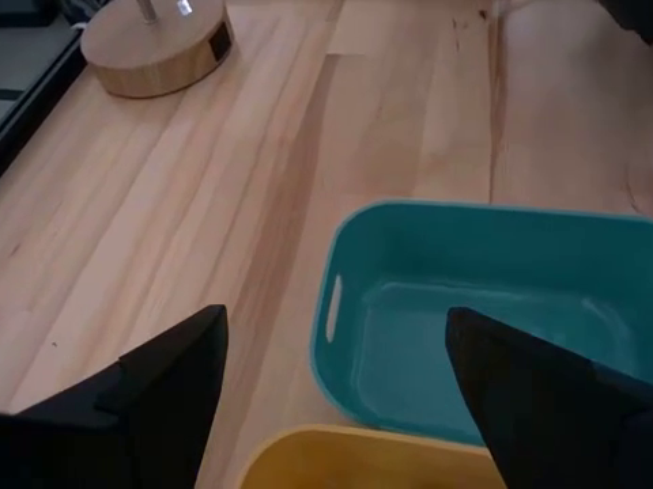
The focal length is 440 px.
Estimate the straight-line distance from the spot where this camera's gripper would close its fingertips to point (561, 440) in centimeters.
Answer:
5.3

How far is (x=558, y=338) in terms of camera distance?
0.749ft

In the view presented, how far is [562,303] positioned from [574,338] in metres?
0.019

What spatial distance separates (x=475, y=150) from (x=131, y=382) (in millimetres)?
288

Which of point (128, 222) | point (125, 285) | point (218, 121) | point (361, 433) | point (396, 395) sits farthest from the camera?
point (218, 121)

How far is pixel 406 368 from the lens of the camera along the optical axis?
22.8 cm

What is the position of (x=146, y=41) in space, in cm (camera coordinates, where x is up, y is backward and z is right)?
(17.9, -37.7, -15.9)

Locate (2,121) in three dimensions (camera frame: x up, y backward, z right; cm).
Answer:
(10.9, -36.7, -28.7)

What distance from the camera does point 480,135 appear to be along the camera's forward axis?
1.028 ft

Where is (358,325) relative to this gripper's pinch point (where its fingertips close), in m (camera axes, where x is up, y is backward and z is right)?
(-0.024, -0.130, 0.014)

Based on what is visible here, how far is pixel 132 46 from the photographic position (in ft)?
1.227

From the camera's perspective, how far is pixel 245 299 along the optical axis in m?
0.264

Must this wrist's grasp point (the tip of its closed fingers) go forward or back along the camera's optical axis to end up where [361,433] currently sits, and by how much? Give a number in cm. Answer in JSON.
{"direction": "forward", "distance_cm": 5.0}

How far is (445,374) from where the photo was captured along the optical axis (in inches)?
8.85

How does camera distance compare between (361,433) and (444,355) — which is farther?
(444,355)

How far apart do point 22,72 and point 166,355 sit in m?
2.507

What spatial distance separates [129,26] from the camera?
390 mm

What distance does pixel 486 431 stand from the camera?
91 mm

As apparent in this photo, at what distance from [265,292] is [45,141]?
267 millimetres

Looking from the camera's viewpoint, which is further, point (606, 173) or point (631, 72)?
point (631, 72)

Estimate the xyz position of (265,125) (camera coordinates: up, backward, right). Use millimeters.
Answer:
(94, -345, -48)

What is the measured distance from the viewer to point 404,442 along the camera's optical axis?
0.157 metres

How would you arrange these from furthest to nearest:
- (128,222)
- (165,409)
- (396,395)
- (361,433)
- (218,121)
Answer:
(218,121) → (128,222) → (396,395) → (361,433) → (165,409)

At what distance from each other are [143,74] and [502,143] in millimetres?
291

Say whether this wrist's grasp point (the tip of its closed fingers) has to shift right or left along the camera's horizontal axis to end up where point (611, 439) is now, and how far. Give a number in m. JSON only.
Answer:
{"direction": "right", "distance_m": 0.036}

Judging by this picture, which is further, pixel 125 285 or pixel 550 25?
pixel 550 25

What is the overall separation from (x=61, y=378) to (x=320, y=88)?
28.0 cm
